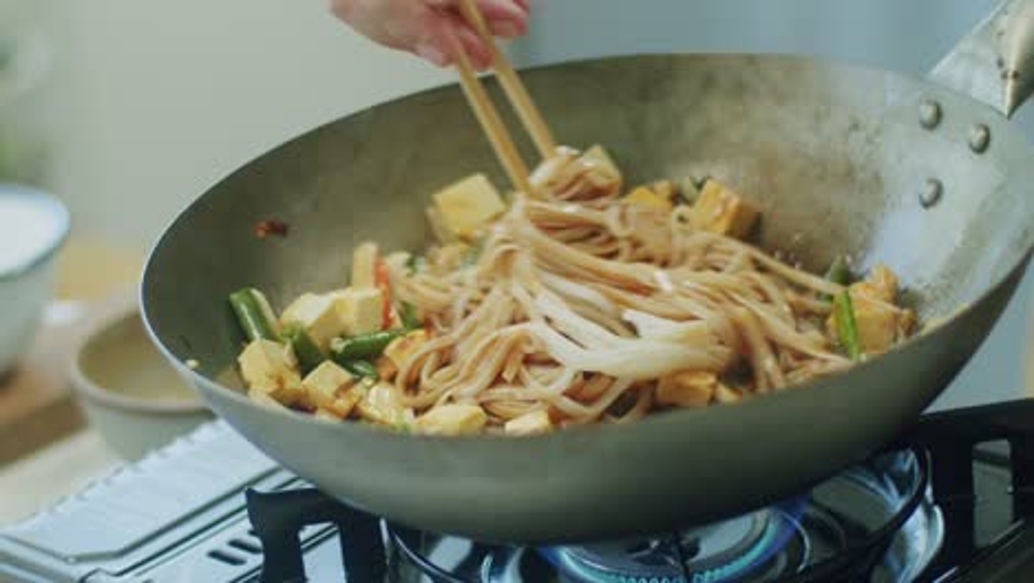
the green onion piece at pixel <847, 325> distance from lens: 31.2 inches
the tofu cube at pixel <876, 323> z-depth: 31.1 inches
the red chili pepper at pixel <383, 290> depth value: 32.9 inches
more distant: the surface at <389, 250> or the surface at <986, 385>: the surface at <986, 385>
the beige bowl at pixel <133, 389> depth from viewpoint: 39.2 inches
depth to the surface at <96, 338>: 38.9 inches
